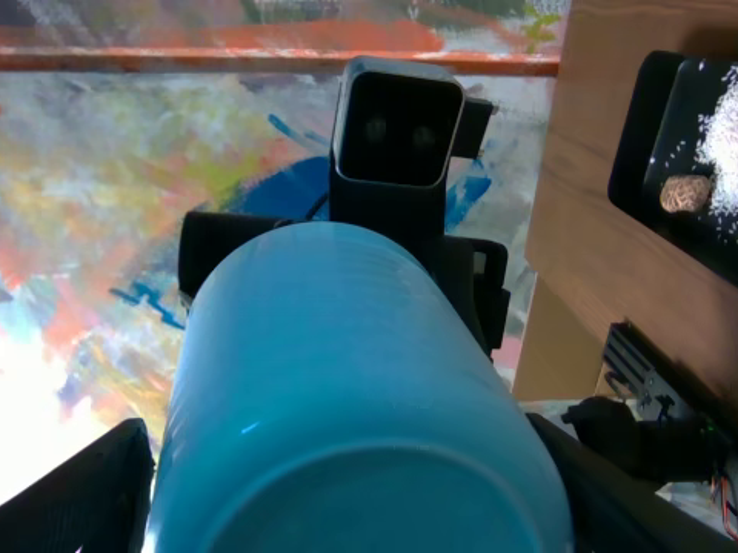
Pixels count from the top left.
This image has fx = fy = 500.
- nearer of point [279, 444] and point [518, 69]: point [279, 444]
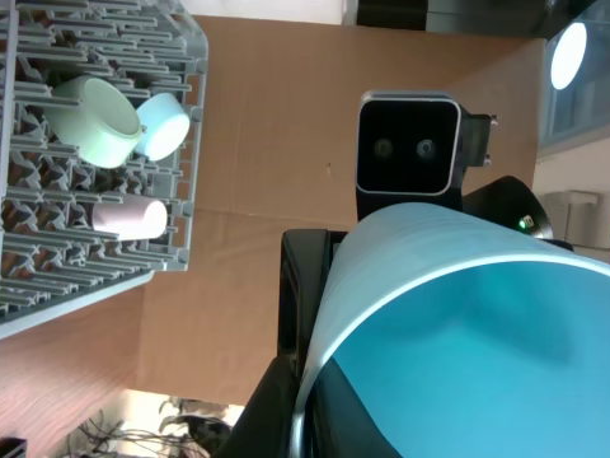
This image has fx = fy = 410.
- nearer of point [352, 271] and point [379, 192]: point [352, 271]
